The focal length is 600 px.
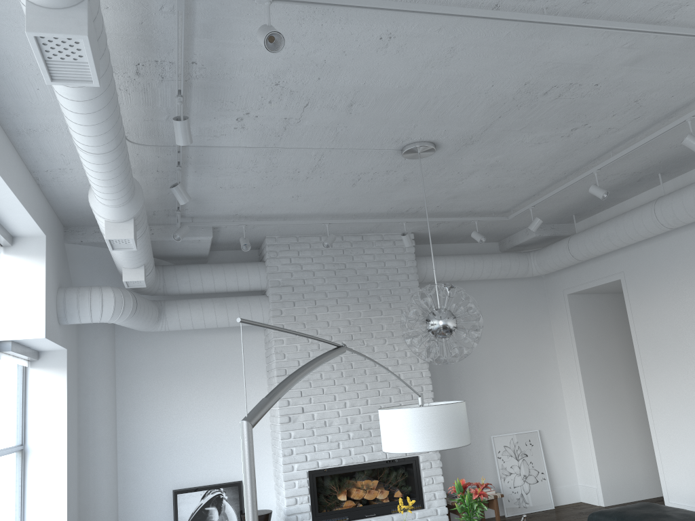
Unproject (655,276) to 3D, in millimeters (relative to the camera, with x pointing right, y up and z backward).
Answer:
(3053, -158, -5970)

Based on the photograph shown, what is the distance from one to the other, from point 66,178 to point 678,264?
5.35m

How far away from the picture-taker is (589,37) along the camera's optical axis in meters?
3.11

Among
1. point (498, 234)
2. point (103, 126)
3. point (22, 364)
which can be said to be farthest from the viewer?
point (498, 234)

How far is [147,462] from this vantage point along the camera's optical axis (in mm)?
6032

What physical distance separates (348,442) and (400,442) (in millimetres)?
3390

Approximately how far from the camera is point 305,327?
20.3 feet

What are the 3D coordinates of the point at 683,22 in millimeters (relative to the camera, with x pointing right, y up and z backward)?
(1705, 1208, -3057)

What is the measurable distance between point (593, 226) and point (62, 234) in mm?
5163

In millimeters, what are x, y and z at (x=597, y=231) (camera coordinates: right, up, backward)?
(2541, 293, -6116)

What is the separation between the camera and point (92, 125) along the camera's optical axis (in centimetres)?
247

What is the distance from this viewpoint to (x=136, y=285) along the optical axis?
507 centimetres

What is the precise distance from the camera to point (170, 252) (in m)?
6.02

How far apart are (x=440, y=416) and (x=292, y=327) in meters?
3.50

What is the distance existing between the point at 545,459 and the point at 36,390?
5561 mm

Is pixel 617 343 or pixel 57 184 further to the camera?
pixel 617 343

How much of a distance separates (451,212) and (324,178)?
183 centimetres

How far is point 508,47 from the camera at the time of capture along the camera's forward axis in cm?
312

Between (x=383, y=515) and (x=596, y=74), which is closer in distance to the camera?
(x=596, y=74)

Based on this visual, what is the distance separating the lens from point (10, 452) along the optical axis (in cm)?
458

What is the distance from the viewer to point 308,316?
620 cm

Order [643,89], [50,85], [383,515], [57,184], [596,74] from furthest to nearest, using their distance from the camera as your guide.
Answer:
[383,515], [57,184], [643,89], [596,74], [50,85]

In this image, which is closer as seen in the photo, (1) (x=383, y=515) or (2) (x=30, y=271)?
(2) (x=30, y=271)
